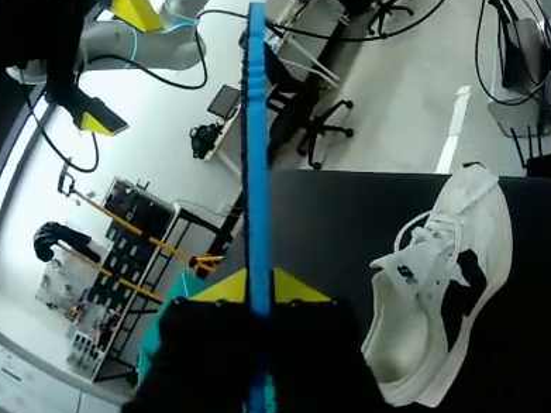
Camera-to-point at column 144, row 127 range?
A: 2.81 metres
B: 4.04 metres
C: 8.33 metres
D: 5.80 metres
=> A
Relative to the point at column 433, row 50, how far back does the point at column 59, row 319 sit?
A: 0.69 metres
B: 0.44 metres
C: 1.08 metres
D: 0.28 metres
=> C
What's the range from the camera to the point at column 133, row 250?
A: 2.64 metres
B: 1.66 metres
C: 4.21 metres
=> A
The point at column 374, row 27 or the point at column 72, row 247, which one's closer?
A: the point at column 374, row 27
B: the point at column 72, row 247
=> B
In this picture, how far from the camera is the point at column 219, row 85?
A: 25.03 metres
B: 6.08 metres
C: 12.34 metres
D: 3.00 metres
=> D
